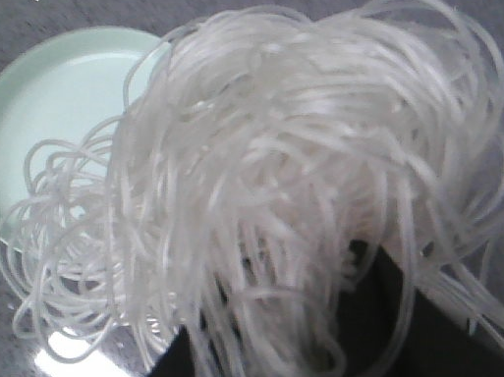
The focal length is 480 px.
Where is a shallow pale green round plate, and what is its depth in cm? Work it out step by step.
Pixel: (61, 88)
Endpoints: (10, 65), (79, 139)
Size in pixels = √((79 − 10)² + (139 − 65)²) = 101 px
Physical size ≈ 8.2 cm
Depth = focal length × physical size ÷ size in pixels = 480 × 8.2 ÷ 101 = 39.0 cm
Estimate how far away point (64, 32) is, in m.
0.425
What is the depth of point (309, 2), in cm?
43.7
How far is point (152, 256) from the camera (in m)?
0.115
